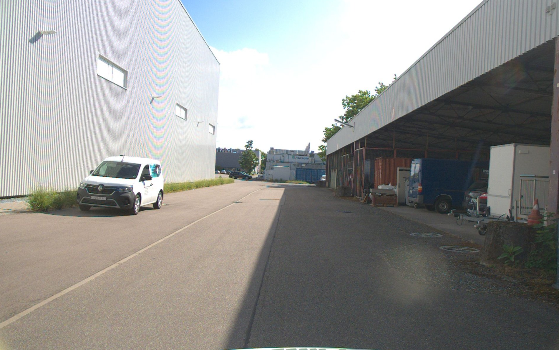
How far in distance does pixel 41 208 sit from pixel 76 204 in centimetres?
229

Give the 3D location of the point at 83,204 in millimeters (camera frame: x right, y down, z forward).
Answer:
(-5987, 860, 14598)

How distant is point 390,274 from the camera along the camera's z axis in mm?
7493

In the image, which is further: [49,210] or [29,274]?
[49,210]

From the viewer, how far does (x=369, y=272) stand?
25.0 ft

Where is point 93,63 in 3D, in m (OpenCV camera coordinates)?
(-8.93, -5.08, 22.87)

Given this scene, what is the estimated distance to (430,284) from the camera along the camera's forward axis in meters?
6.89

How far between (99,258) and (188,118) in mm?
36679

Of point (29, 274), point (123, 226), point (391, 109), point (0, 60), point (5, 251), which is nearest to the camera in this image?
point (29, 274)

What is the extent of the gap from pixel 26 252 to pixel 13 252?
205 mm

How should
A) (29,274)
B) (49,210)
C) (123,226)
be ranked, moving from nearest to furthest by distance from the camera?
(29,274) < (123,226) < (49,210)

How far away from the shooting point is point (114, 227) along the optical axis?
12.4 metres

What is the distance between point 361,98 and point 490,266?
60711 millimetres

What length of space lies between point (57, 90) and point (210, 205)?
7.84 metres

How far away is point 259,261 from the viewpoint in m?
8.31

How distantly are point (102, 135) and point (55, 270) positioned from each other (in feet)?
60.3

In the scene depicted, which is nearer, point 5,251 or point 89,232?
point 5,251

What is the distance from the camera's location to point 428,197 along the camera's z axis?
67.9 ft

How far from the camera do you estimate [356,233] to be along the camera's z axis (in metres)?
12.5

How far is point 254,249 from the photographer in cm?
977

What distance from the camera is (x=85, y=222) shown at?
42.0ft

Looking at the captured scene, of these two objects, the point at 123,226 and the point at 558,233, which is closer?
the point at 558,233

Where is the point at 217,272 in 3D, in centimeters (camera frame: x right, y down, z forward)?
(-97, 145, 744)
